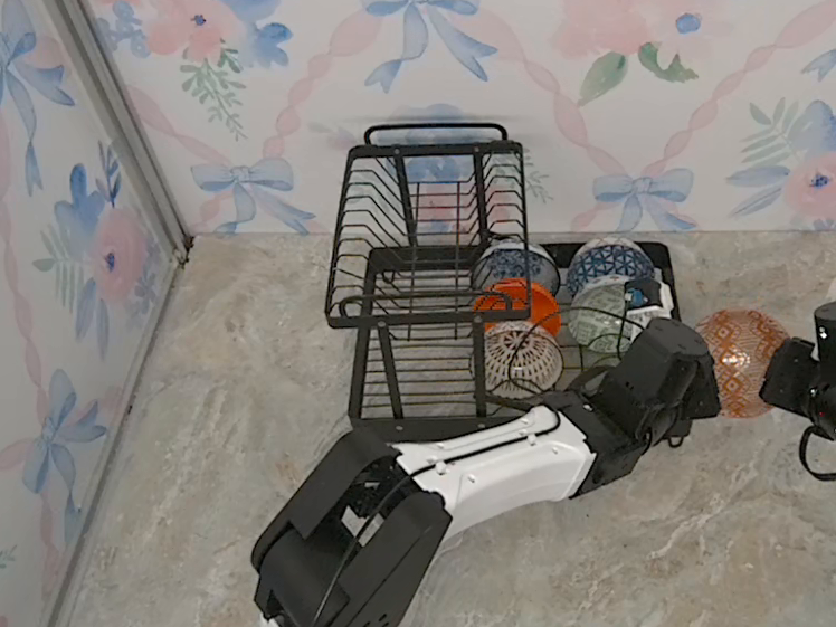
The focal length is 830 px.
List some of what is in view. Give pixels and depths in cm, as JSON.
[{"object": "orange plastic bowl", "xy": [507, 302], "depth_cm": 80.8}, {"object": "blue triangle pattern bowl", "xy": [608, 256], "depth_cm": 112.6}, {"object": "blue floral bowl", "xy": [510, 259], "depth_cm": 112.0}]
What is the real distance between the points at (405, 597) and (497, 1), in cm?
71.4
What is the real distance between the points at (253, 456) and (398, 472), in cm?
52.6
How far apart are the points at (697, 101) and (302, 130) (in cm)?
52.5
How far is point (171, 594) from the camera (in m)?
0.896
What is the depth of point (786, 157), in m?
1.151
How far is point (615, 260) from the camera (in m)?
1.130
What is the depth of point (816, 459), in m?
0.997
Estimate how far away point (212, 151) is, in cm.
114.7
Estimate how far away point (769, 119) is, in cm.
110.9
